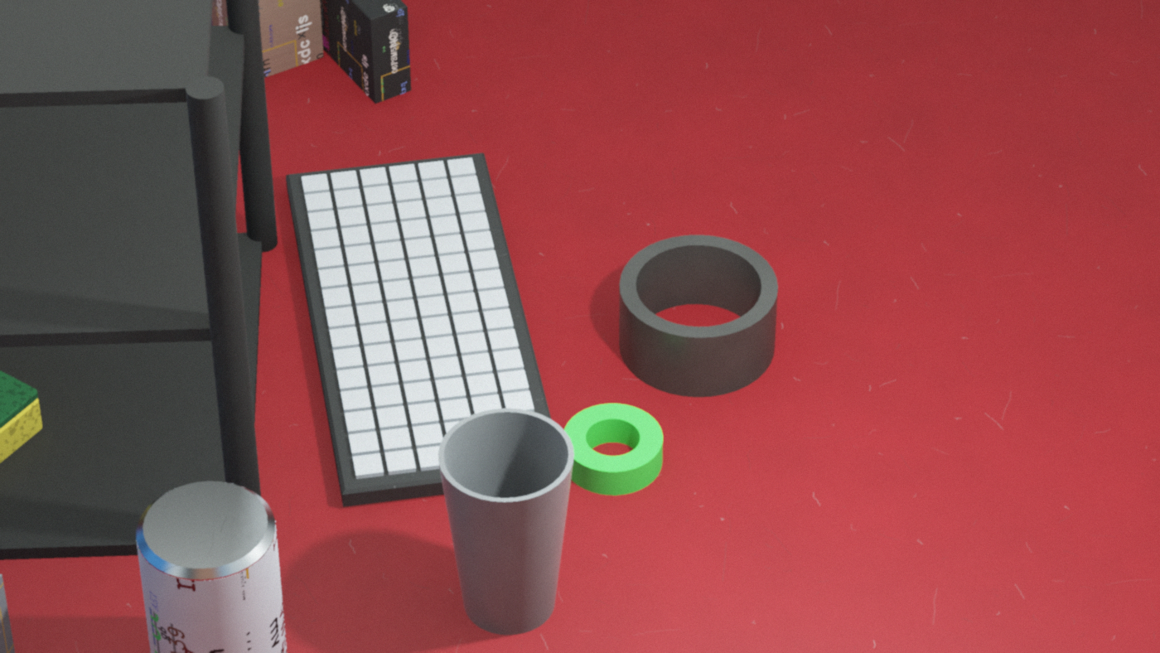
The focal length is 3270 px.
Q1. How much farther than the cup at (x=507, y=514) is the box at (x=369, y=44) from the camera? I need it in m.
A1. That's about 0.41 m.

Q2. Kindly provide the distance between the surface at (x=279, y=287) and the cup at (x=507, y=514). I need it in m.
A2. I'd say 0.36 m.

Q3. From the keyboard at (x=408, y=315), how far is the box at (x=369, y=44)? I need it in m.
A3. Straight line: 0.24 m.

